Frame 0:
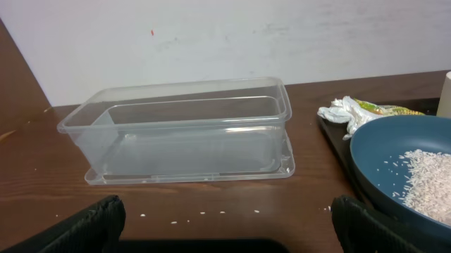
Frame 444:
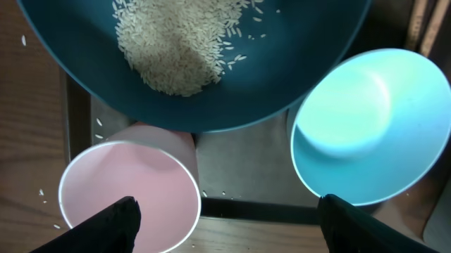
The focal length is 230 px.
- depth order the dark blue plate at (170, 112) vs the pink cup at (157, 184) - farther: The pink cup.
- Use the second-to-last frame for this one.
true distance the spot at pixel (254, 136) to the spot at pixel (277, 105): 2.5 inches.
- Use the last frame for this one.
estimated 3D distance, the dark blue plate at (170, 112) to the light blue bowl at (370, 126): 7.0 inches.
